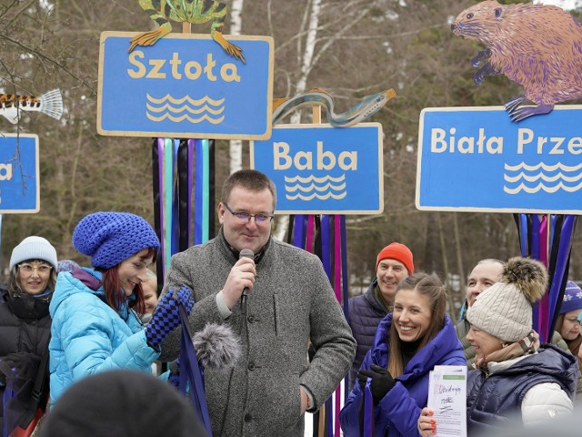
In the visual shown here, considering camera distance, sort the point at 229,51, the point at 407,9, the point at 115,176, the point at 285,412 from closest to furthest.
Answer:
the point at 285,412 < the point at 229,51 < the point at 115,176 < the point at 407,9

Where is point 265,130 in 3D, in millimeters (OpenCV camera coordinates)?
(-127, -444, 4823)

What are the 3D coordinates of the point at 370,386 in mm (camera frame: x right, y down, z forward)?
(320, 675, 3847)

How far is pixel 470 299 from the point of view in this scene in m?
5.20

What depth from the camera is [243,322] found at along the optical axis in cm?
344

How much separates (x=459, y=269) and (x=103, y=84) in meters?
16.6

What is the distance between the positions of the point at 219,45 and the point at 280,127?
0.88 meters

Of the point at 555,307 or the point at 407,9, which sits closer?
the point at 555,307

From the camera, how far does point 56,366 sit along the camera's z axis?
131 inches

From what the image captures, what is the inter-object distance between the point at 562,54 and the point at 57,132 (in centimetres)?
1206

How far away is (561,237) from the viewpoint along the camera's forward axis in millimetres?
5040

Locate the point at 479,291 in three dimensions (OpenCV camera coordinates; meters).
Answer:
(1.01, 0.39, 5.12)

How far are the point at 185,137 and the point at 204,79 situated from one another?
31 centimetres

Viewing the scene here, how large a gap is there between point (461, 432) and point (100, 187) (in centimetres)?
1329

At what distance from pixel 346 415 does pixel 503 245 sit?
1830 centimetres

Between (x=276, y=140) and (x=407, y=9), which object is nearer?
(x=276, y=140)

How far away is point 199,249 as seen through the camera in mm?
3616

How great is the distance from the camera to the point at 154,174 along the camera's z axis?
4891mm

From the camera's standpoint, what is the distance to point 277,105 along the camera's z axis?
584cm

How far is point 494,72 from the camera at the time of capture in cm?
525

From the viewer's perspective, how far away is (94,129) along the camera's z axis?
16.4 m

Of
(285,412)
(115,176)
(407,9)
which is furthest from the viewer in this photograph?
(407,9)

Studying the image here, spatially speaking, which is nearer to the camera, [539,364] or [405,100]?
[539,364]
